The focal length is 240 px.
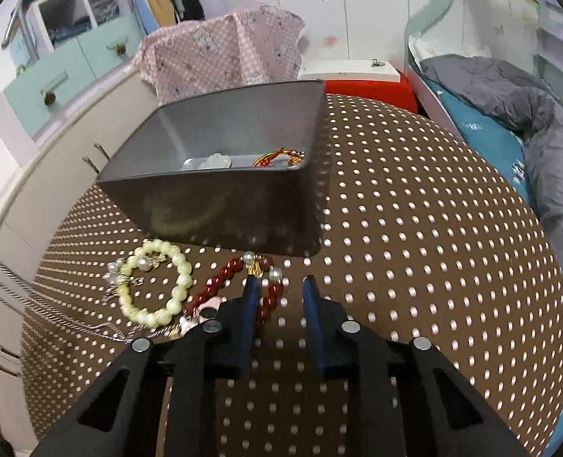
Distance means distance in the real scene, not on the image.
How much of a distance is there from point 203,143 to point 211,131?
1.7cm

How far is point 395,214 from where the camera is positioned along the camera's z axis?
14.3 cm

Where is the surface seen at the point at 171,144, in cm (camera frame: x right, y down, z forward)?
(-9.7, -7.4, 18.4)

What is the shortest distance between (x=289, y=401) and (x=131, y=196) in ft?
0.478

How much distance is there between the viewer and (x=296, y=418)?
88 millimetres

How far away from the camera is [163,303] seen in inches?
5.39

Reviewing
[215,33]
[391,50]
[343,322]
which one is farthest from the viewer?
[391,50]

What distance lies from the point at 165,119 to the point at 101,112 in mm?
745

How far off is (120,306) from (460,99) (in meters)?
1.221

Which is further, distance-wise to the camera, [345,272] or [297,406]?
[345,272]

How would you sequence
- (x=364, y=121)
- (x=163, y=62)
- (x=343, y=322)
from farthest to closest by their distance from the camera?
(x=163, y=62), (x=364, y=121), (x=343, y=322)

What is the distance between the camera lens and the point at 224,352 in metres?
0.069

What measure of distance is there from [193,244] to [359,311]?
0.386 ft

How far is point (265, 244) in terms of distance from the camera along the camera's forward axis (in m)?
0.136

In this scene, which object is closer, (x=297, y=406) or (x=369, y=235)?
(x=297, y=406)

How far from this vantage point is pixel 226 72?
744 millimetres

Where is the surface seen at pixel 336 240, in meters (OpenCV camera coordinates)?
(0.033, 0.008, 0.141)

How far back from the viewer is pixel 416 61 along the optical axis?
2.961 ft

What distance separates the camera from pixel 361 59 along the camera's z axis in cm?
116.1

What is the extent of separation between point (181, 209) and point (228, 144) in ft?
0.308

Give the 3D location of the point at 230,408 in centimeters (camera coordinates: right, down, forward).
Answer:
(-2.6, 9.4, 9.5)

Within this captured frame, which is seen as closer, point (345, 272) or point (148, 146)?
point (345, 272)

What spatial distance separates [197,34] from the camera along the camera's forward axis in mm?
619
